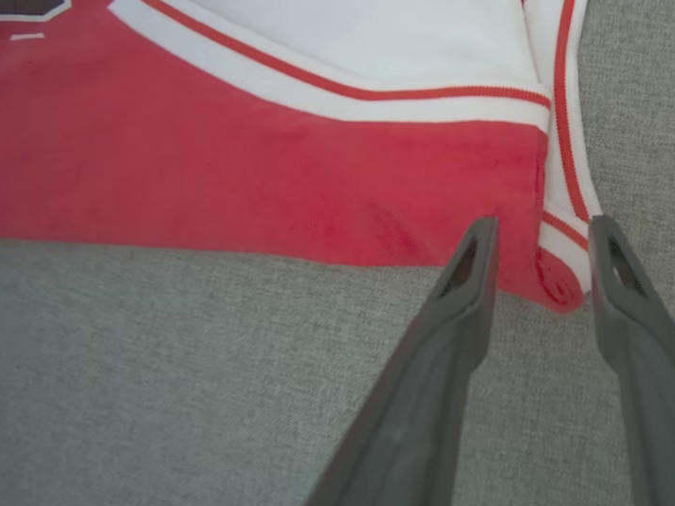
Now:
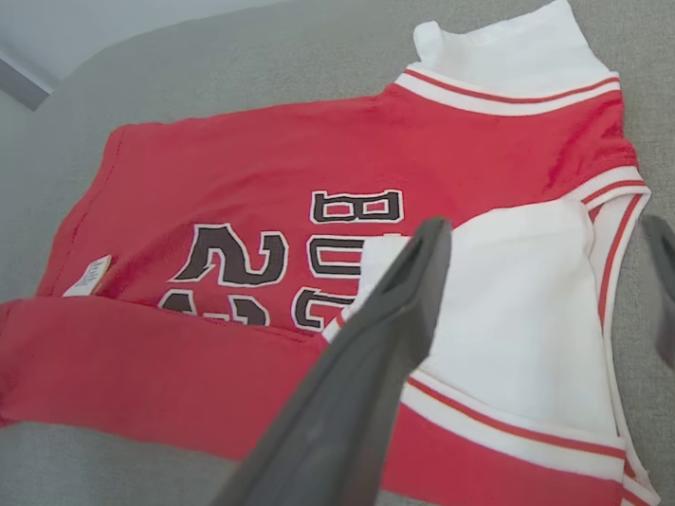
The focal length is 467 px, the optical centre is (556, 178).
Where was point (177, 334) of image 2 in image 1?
out of view
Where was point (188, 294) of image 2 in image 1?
out of view
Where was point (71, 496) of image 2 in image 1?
out of view
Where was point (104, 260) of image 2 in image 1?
out of view
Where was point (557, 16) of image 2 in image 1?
out of view
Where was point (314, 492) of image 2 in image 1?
on the gripper
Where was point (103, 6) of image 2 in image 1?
out of view
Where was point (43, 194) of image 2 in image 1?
out of view
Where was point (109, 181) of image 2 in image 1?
out of view
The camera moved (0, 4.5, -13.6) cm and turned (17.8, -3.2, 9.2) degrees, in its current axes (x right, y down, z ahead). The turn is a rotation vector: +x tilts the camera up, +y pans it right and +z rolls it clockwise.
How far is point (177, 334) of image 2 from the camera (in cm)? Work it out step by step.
Match in image 1: out of view, so can't triangulate
Depth ≈ 25.8 cm
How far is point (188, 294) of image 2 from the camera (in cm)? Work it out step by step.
Match in image 1: out of view, so can't triangulate
Depth ≈ 27.4 cm
